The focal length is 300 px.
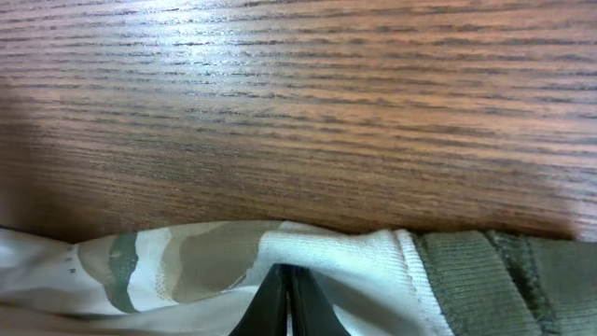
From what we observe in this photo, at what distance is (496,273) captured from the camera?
0.234 ft

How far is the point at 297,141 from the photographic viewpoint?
85mm

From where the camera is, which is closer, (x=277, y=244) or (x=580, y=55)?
(x=580, y=55)

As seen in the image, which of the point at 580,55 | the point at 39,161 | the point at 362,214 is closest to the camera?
the point at 580,55

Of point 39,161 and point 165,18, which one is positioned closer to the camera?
point 165,18

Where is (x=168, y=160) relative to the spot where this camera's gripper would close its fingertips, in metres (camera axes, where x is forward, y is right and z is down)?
(0.005, -0.042, -0.037)

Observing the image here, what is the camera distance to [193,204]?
103mm

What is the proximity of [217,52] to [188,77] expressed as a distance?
0.012 meters

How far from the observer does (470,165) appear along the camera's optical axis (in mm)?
73

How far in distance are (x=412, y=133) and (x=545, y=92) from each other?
0.091 feet

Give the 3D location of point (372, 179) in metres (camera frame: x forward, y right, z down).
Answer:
(0.081, 0.021, 0.003)

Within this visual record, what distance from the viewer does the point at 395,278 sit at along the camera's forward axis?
77 millimetres

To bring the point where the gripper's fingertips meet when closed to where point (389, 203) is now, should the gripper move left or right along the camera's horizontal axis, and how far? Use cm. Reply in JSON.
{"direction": "right", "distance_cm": 2.6}

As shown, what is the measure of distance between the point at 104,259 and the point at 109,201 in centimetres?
2.3

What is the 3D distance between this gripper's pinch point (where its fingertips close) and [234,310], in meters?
0.028

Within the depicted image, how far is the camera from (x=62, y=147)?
4.49 inches

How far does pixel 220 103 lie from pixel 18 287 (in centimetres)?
13.8

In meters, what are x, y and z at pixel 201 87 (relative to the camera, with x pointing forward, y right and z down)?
(0.088, -0.027, -0.023)

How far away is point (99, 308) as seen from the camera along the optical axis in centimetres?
12.4

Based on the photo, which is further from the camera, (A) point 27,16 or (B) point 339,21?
(A) point 27,16

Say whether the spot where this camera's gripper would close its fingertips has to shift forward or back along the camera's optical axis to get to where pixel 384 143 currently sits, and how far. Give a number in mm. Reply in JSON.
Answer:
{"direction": "back", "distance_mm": 17}

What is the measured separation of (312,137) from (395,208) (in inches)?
1.16

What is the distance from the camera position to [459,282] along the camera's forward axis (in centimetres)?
7.3

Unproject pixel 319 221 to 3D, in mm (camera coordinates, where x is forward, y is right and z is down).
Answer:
(90, 7, 16)

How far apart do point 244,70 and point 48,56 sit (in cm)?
7.5

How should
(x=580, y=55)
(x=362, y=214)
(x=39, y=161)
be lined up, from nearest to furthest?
1. (x=580, y=55)
2. (x=362, y=214)
3. (x=39, y=161)

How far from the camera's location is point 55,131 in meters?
0.113
